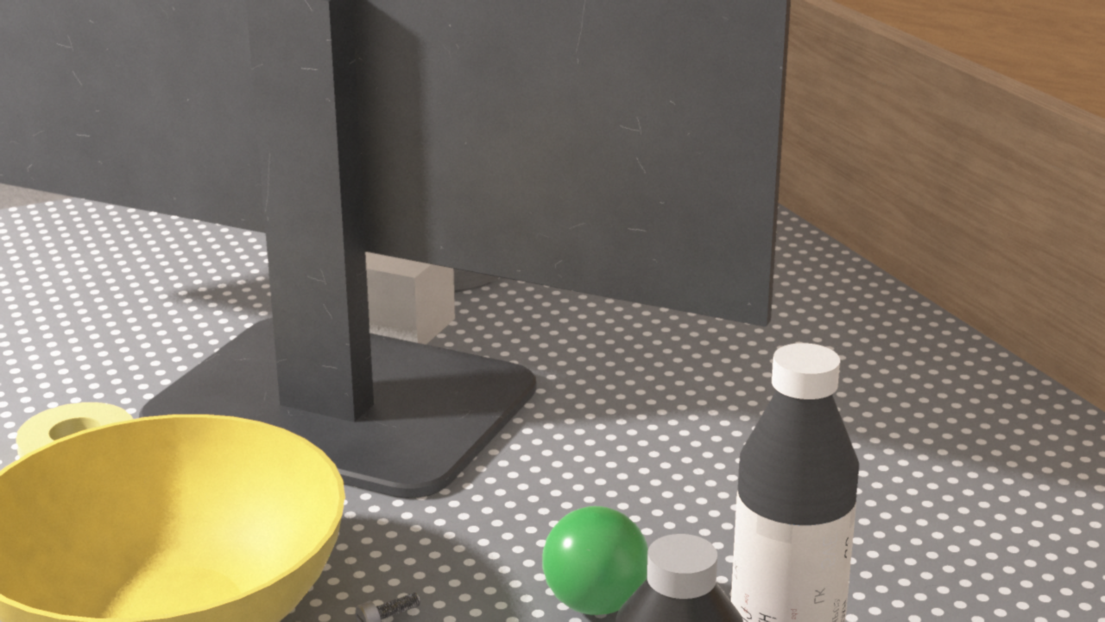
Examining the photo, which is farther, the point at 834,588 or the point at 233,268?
the point at 233,268

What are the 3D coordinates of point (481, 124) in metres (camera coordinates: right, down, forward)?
(-0.041, -0.106, 0.950)

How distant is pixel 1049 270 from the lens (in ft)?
3.609

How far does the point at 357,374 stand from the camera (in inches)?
40.88

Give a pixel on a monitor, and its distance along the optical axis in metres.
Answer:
(416, 170), 0.982 metres

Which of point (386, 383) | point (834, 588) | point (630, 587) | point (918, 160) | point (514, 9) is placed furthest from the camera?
point (918, 160)

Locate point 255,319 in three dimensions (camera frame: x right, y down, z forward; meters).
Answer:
(-0.214, 0.006, 1.201)

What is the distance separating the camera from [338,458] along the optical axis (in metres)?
1.006

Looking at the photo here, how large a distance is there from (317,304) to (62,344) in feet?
0.815

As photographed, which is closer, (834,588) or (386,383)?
(834,588)

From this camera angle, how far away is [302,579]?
0.814 m

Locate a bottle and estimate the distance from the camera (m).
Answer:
[796, 498], 0.759 m

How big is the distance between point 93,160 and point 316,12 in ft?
0.765

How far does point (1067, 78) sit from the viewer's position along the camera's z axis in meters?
3.762

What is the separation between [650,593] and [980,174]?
0.542 m

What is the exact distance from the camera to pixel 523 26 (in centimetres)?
91.4

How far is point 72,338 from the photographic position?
117.4cm

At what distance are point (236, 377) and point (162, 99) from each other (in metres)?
0.189

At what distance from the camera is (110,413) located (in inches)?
40.87
